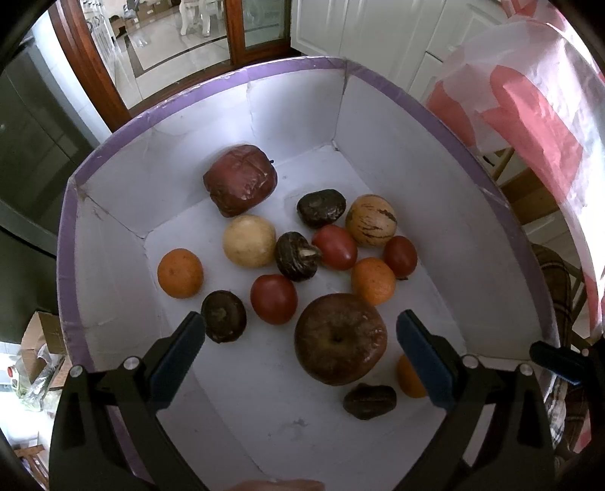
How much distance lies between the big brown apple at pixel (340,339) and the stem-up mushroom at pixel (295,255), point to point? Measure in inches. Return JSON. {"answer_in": 2.6}
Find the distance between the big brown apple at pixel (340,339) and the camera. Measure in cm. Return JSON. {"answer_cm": 12.3}
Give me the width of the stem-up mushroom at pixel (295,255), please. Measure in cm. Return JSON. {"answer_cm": 3.6}
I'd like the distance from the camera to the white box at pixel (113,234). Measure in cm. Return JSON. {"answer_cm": 13.9}
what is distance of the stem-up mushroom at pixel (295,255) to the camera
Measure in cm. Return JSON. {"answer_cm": 16.2}
